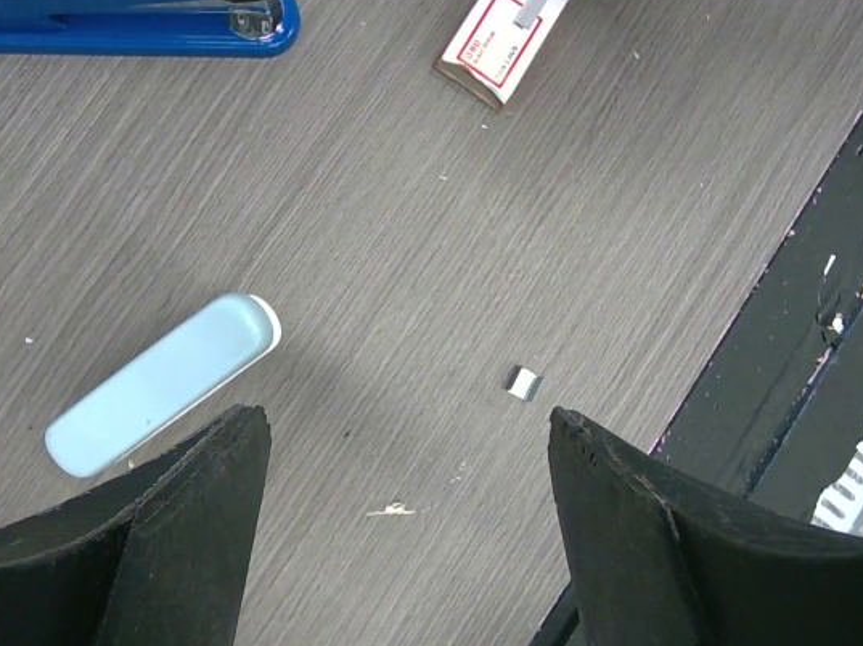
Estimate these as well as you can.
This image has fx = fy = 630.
<question>Not the length, the width: how wide is the small pale blue stapler (centimetres)? Answer in a sentence.</question>
<answer>It's about 2.9 centimetres across.</answer>
<question>Say the depth of the small pale blue stapler. I need it in centimetres. Answer in a sentence.</question>
<answer>The small pale blue stapler sits about 24.9 centimetres away.</answer>
<question>What is the real-world size of the small pale blue stapler at its longest (centimetres)? Tell me briefly.</question>
<answer>About 10.7 centimetres.</answer>
